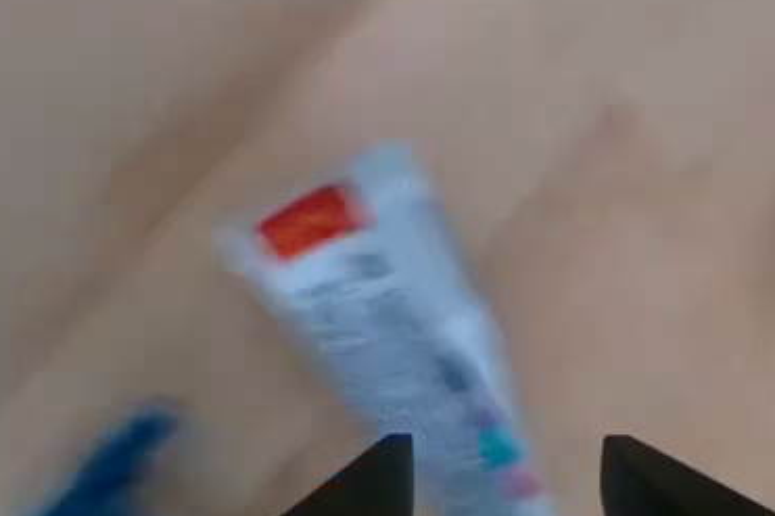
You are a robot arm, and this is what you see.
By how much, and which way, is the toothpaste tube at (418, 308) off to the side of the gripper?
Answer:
Best guess: 1.6 cm to the left.
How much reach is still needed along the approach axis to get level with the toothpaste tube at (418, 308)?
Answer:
The toothpaste tube at (418, 308) is 2.3 cm ahead.
